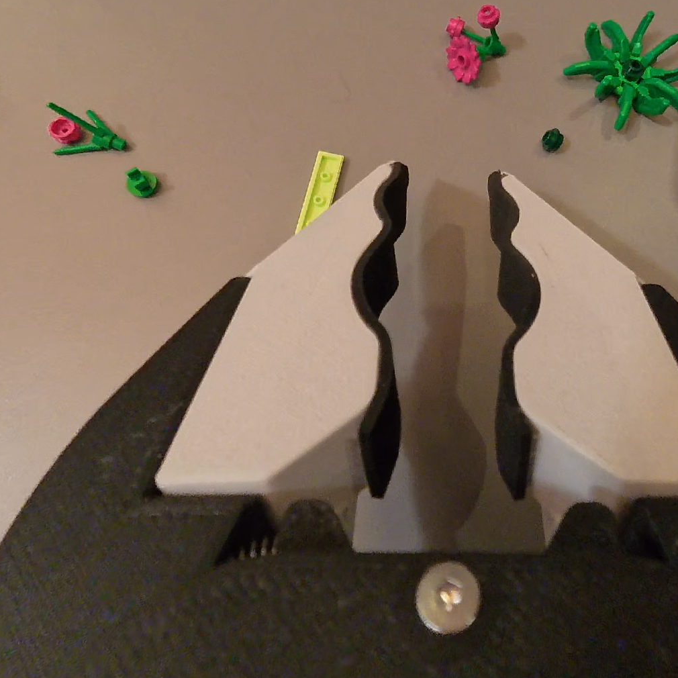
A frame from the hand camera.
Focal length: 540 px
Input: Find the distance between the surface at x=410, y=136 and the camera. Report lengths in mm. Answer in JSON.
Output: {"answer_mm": 165}
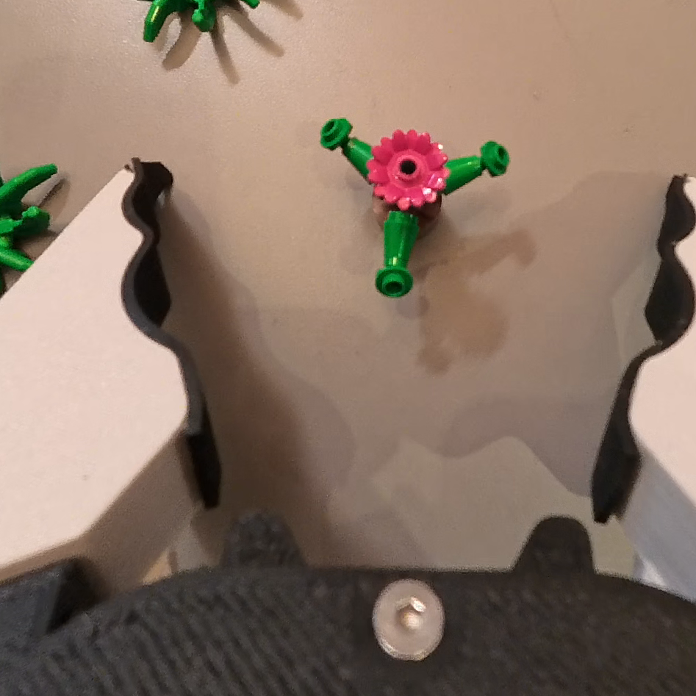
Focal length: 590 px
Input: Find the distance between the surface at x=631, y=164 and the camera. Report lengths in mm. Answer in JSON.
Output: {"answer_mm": 135}
